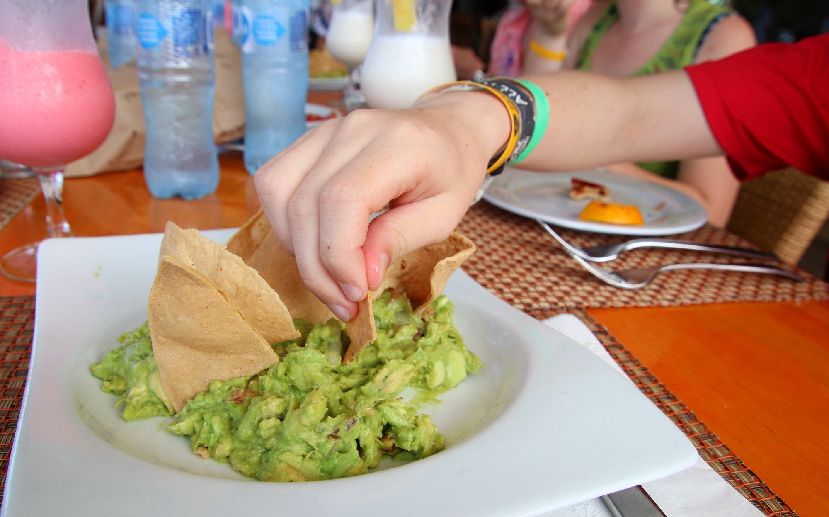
What's the camera depth reading for the brown paper bag located at (x=133, y=112)?
(A) 12.5 inches
(B) 23.2 inches
B
the depth at the fork located at (x=650, y=243)?
(A) 28.8 inches
(B) 20.1 inches
B
Which has the larger depth value, the white oval plate located at (x=568, y=210) or the tortilla chip located at (x=199, y=334)?
(A) the white oval plate
(B) the tortilla chip
A
